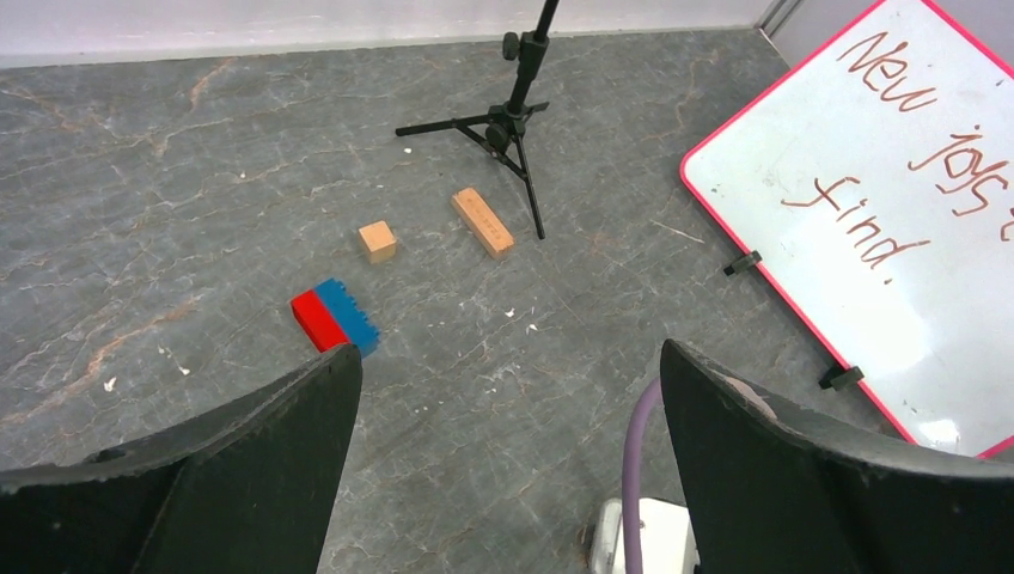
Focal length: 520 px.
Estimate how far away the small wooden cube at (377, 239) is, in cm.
45.5
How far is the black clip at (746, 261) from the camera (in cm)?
54.7
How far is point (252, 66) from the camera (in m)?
0.529
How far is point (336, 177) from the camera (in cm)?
49.9
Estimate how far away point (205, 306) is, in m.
0.415
